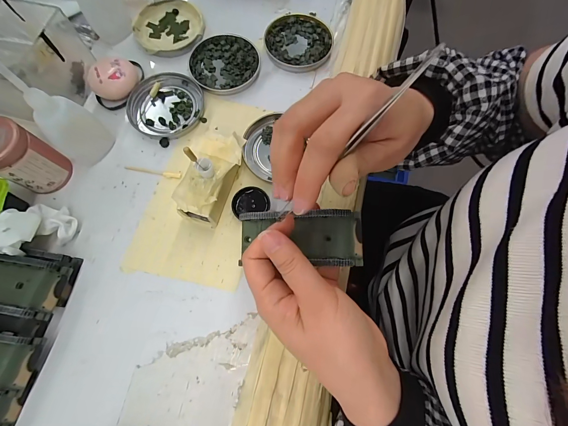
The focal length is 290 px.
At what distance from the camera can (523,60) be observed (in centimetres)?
28.8

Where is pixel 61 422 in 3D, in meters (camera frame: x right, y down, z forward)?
(-0.176, 0.166, 0.227)

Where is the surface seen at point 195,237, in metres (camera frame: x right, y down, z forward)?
(-0.084, 0.023, 0.272)

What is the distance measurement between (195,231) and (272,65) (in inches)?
8.20

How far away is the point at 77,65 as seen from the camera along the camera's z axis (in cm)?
29.9

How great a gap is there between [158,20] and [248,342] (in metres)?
0.38

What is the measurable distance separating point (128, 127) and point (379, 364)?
317 millimetres

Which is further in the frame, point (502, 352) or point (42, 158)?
point (42, 158)

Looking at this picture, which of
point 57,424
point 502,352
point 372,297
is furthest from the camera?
point 372,297

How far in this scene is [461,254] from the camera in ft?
0.68

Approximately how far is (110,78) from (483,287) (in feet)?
1.23

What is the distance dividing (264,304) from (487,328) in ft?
0.44

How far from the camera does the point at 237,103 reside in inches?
12.50

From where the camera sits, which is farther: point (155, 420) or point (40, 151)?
point (40, 151)

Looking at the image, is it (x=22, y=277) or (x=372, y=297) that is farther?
(x=372, y=297)

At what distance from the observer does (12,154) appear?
0.23 metres

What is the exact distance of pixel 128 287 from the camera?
0.843 ft

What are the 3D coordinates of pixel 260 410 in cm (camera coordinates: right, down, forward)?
(-1.8, 15.5, 22.5)

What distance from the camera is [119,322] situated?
0.815 feet

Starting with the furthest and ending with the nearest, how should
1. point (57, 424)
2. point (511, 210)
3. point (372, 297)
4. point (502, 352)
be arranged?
point (372, 297) → point (57, 424) → point (511, 210) → point (502, 352)

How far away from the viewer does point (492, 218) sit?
19.4 cm

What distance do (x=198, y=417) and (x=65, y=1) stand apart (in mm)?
456

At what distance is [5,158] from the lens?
227mm
